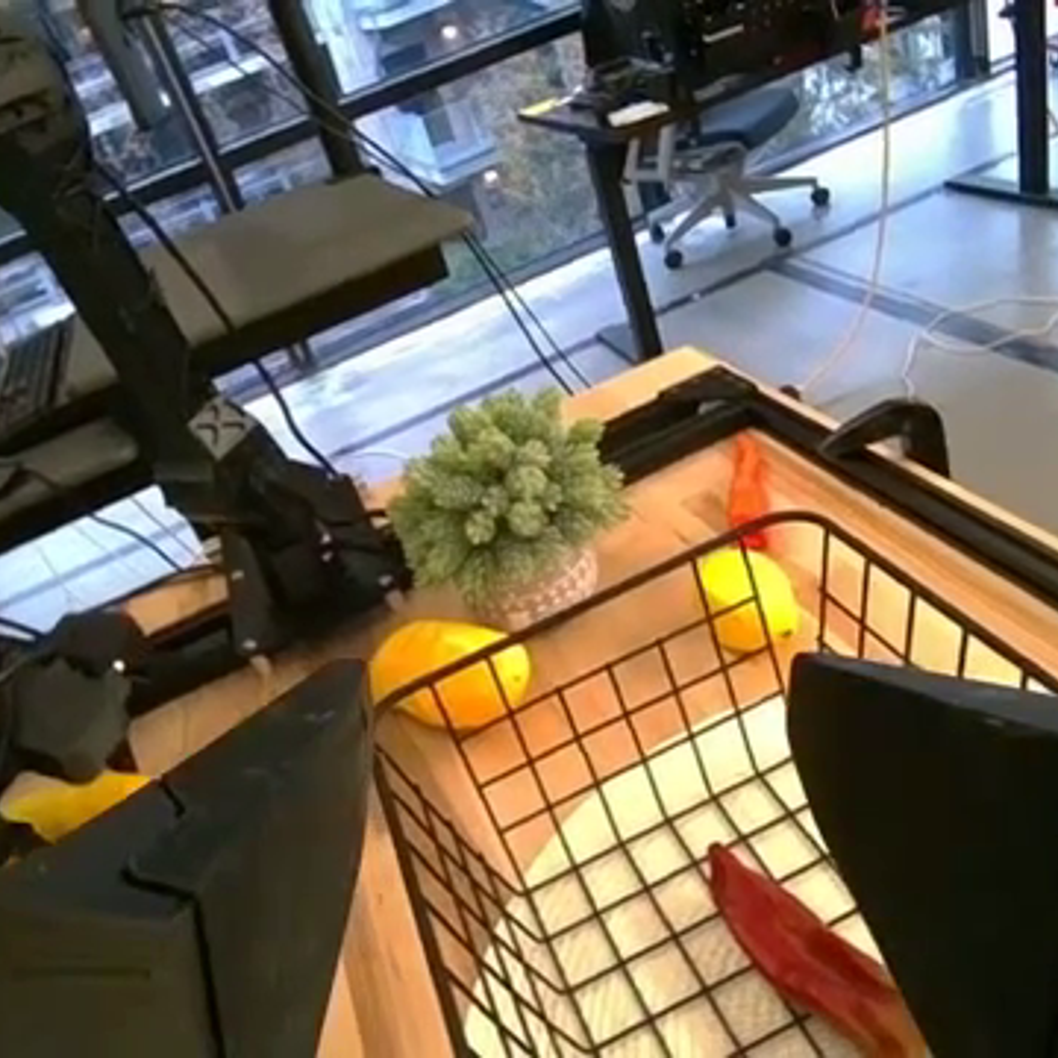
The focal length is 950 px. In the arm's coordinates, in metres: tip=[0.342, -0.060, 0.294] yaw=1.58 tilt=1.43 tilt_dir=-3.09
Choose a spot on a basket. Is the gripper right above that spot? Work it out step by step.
Basket: pixel (718, 733)
Spot straight below the gripper: below the image
Gap right in the image ≈ 0.019 m
Gap up in the image ≈ 0.296 m
Image right, in the arm's axes = (cos(yaw), sin(yaw)) = (cos(1.58), sin(1.58)) = (-0.009, 1.000)
Image up, in the arm's axes = (-sin(yaw), cos(yaw)) = (-1.000, -0.009)
Move = gap right * image right + gap up * image up = 0.019 * (-0.009, 1.000) + 0.296 * (-1.000, -0.009) = (-0.296, 0.016) m
New position = tip + move = (0.342, -0.060) + (-0.296, 0.016) = (0.046, -0.044) m
Distance to move = sqrt((-0.296)^2 + 0.016^2) = 0.296 m
Lined up (within 0.02 m)? 0.296 >= 0.02, so no
